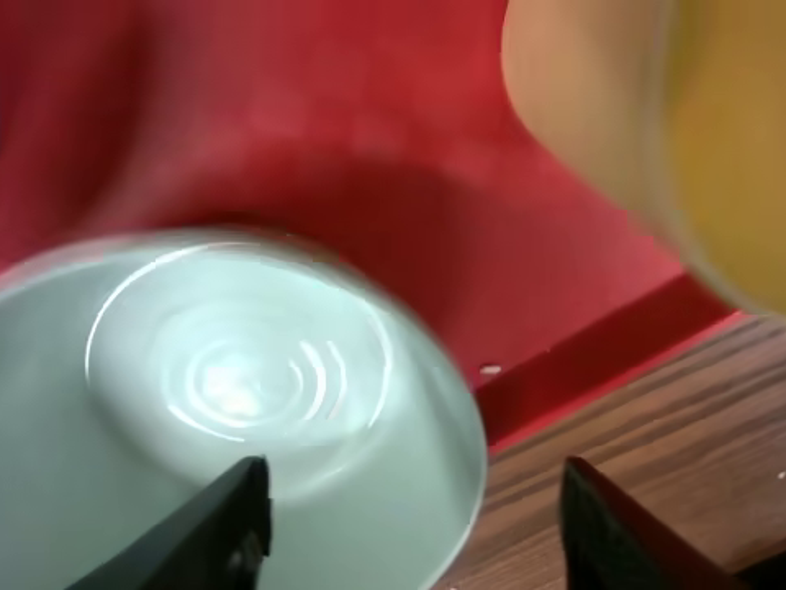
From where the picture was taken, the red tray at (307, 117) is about 12.9 centimeters away.
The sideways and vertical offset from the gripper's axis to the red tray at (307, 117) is 2.7 centimeters left and 5.5 centimeters up.
